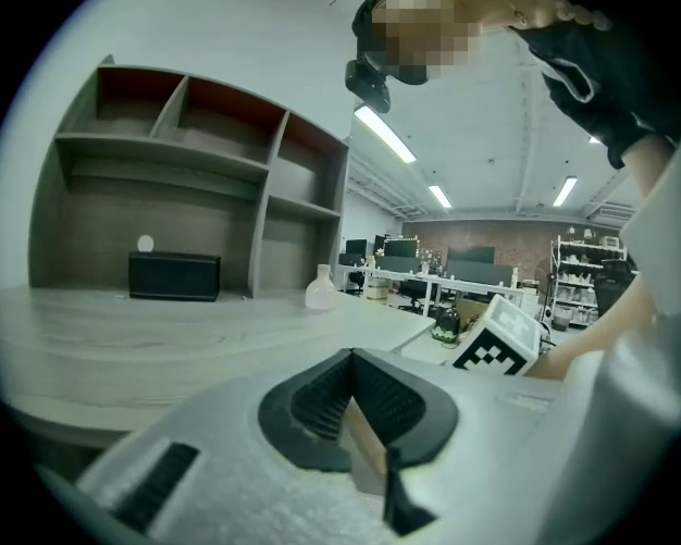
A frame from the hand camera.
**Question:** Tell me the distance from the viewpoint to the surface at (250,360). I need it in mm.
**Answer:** 169 millimetres

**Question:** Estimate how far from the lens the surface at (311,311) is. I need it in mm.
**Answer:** 366 millimetres

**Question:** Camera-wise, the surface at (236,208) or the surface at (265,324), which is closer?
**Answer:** The surface at (265,324)

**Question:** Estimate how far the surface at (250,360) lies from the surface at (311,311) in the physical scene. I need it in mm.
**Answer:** 201 millimetres

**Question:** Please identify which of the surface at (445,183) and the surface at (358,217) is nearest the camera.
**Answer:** The surface at (445,183)

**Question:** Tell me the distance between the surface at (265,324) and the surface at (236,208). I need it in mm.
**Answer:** 365 millimetres

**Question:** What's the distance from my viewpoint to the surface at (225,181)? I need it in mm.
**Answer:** 376 millimetres

